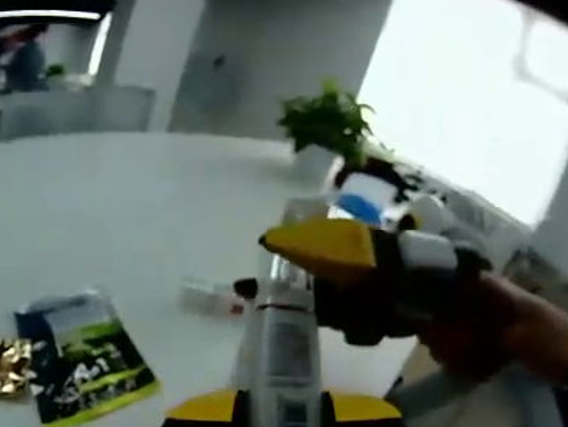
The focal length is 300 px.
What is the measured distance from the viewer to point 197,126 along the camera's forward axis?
3.151 meters

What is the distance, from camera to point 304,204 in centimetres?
19.1

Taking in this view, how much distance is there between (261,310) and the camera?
0.119 meters

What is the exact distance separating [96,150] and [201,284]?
2.229 ft

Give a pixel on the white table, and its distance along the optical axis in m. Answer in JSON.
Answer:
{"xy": [44, 224], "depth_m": 0.370}

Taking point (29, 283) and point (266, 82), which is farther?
point (266, 82)

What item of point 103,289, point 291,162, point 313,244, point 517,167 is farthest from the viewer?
point 517,167

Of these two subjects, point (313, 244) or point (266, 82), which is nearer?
point (313, 244)

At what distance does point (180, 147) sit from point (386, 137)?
1788 mm

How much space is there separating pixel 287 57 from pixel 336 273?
2.887 meters

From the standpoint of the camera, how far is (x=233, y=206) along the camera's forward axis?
64.3 centimetres

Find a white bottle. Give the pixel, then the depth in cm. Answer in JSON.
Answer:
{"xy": [281, 374], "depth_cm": 9.8}

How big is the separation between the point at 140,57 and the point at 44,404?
2752 millimetres

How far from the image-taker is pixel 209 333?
0.298 meters

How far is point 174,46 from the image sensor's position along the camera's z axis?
237.1cm

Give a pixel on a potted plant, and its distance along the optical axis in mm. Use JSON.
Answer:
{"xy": [327, 124], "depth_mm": 1004}

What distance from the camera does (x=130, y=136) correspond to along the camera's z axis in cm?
99.7

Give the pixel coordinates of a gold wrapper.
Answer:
(4, 367)

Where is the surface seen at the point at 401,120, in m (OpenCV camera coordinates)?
(0.924, -0.759, 2.208)

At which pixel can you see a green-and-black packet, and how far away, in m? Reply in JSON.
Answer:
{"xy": [84, 367], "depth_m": 0.200}

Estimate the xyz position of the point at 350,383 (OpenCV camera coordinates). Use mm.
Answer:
(75, 181, 287)

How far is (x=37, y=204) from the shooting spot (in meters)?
0.411
